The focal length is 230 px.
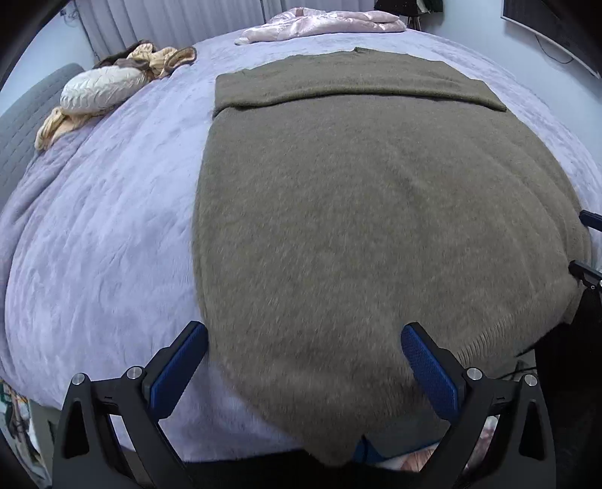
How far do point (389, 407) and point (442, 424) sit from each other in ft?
0.110

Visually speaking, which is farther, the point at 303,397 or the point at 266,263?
the point at 266,263

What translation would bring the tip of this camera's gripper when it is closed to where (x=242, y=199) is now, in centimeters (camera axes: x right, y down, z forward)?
(-3.7, -6.9, 0.5)

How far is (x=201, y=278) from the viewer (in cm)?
11.5

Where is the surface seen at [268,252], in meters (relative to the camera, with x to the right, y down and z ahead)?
(-0.017, -0.002, 0.117)

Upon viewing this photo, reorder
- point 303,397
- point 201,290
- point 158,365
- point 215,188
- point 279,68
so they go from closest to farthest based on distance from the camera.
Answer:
point 158,365
point 303,397
point 201,290
point 215,188
point 279,68

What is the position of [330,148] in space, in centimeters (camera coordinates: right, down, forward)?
(2.0, -7.7, 15.2)

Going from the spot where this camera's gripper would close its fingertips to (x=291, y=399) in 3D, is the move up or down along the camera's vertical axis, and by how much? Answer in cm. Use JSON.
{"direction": "down", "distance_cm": 2.8}

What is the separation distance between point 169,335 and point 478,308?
163 mm

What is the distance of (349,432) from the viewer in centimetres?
7.9

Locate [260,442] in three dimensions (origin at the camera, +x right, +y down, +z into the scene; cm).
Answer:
(-2.0, 8.6, 8.0)

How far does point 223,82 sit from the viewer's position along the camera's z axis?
0.285 m

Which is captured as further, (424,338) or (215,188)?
(215,188)

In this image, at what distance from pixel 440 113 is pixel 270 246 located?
8.65 inches

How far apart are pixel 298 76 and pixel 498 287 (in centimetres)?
32.1

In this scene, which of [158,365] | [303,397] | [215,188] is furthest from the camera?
[215,188]

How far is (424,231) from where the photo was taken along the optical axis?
0.113 metres

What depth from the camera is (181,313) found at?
0.361ft

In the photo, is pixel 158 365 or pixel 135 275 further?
pixel 135 275

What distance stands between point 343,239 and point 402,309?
45 millimetres

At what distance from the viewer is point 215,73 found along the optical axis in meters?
0.355

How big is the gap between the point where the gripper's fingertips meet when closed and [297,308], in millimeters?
30

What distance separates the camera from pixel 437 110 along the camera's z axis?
0.178m

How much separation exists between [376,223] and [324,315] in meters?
0.055

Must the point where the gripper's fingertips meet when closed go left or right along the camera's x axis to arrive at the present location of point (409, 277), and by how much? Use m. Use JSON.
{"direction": "right", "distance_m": 0.052}

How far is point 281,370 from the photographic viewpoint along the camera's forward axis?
0.302 ft

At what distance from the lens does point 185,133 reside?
0.216 m
